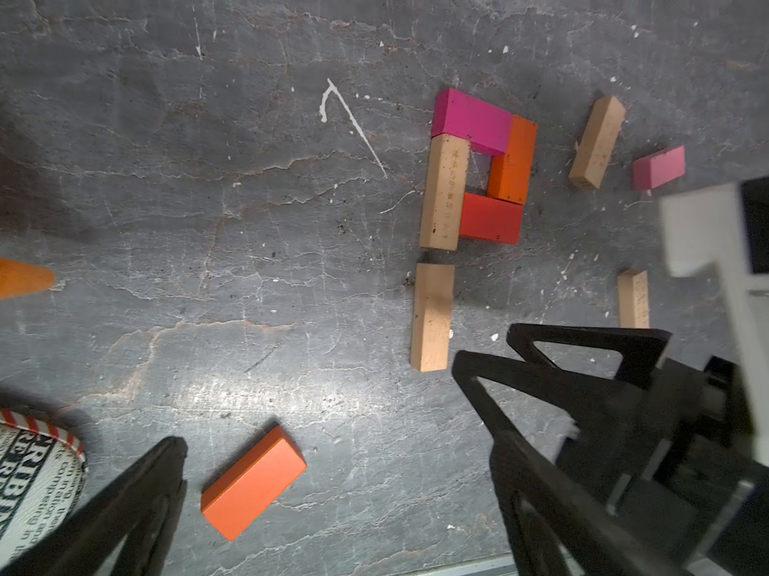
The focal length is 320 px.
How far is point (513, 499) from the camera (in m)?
0.086
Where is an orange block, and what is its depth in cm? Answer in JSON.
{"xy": [266, 471], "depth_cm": 20.0}
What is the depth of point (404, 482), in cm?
26.1
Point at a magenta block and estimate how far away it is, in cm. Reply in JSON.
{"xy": [468, 118], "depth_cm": 23.0}
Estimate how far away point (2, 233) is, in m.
0.156
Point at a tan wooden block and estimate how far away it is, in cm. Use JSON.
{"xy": [433, 275], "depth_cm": 23.4}
